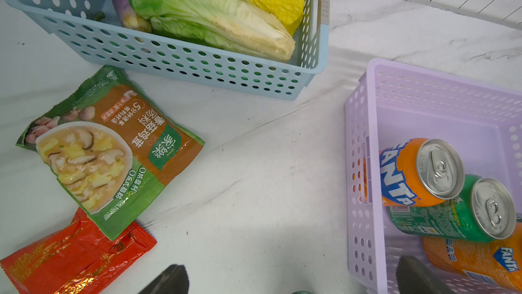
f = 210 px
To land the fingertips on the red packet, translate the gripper 19.8 cm to the left, 8.7 cm down and 6.2 cm forward.
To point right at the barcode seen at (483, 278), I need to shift 22.0 cm to the right and 12.9 cm down.
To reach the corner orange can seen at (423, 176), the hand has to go right.
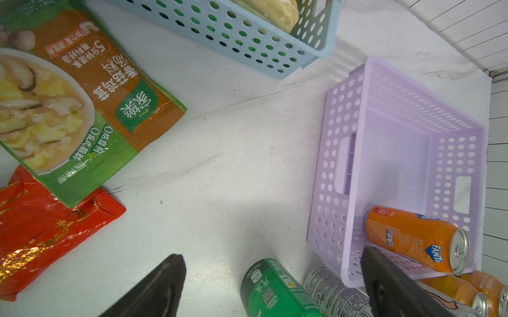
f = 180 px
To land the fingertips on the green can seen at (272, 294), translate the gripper 1.0 cm to the right, 10.9 cm down and 4.2 cm forward.
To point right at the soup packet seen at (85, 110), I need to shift 15.4 cm to the left and 5.4 cm up.
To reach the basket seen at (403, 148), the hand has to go right.
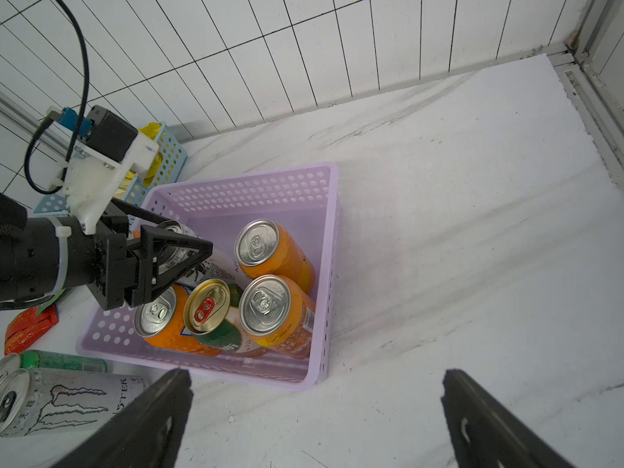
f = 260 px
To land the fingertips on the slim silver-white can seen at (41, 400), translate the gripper 27.1 cm to the left, 16.4 cm down and 9.7 cm forward.
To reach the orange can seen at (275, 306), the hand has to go left.
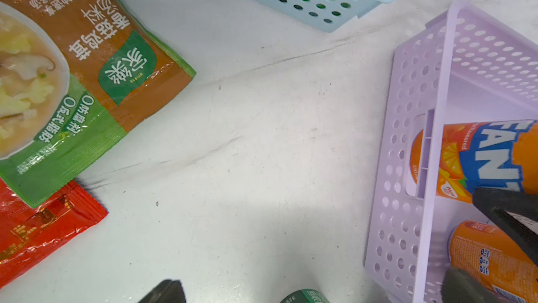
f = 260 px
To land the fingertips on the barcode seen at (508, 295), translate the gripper 20.0 cm to the right, 14.8 cm down and 9.8 cm forward.
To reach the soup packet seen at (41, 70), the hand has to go left.
